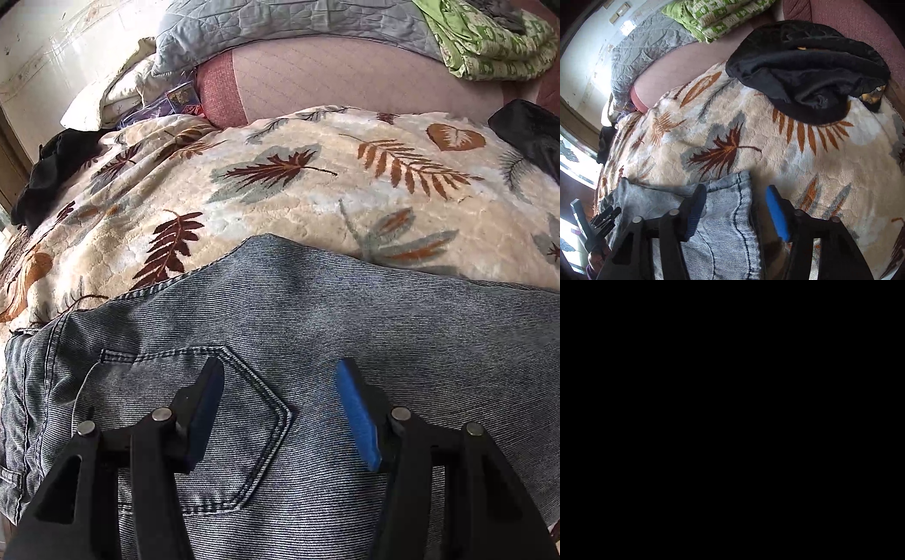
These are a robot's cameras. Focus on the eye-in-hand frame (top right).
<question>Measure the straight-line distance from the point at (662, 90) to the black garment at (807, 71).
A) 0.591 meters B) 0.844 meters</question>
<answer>A</answer>
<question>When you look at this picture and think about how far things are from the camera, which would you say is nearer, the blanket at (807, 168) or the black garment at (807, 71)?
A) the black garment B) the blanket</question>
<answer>B</answer>
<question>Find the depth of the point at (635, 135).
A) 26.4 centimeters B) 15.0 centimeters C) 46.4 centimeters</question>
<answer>C</answer>
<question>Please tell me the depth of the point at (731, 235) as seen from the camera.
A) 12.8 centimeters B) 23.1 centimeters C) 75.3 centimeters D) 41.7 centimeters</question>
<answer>A</answer>
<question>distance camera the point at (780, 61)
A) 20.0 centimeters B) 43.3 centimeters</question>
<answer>A</answer>
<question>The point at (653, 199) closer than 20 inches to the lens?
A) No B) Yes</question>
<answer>B</answer>
